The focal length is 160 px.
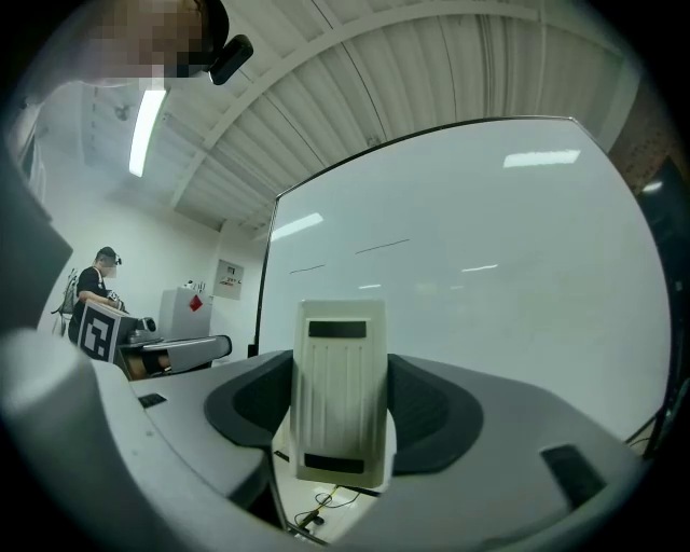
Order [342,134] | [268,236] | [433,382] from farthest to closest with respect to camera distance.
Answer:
1. [342,134]
2. [268,236]
3. [433,382]

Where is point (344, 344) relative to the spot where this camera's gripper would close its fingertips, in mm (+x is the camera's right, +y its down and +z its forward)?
(6, -19, -30)

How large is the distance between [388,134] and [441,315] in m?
1.598

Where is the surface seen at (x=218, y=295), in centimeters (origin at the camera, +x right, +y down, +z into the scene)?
(-188.6, 30.5, 202.8)

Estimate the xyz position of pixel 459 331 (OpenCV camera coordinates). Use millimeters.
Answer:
(166, 82, 203)

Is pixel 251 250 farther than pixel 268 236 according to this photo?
Yes

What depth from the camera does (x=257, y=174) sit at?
1496 mm

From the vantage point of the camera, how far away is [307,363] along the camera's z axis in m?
0.074

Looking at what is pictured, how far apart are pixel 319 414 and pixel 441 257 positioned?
265mm

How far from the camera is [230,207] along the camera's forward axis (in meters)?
1.959

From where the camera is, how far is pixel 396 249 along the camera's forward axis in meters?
0.286

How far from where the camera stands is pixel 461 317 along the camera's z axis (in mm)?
207

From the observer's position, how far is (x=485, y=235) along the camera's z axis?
214 millimetres

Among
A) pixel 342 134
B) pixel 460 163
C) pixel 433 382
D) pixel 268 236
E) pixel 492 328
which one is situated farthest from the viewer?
pixel 342 134

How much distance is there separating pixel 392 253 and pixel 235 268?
2736 millimetres

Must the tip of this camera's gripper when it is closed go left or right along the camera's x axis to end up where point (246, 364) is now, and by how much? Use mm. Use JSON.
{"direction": "left", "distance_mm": 43}

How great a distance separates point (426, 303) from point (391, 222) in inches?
6.53

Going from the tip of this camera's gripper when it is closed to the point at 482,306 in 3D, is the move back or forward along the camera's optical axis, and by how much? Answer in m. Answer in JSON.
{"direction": "forward", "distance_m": 0.089}

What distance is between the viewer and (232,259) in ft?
7.472

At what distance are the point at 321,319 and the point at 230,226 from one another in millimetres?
3035

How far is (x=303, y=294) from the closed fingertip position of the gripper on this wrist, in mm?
275

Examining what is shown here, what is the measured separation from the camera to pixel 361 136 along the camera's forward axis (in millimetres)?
1172

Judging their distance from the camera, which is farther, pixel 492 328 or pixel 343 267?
pixel 343 267

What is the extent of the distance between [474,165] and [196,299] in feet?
7.873

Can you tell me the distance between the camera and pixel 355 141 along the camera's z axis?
122.5cm

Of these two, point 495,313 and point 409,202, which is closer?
point 495,313

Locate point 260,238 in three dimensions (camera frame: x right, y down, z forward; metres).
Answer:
(-1.447, -0.615, 2.520)
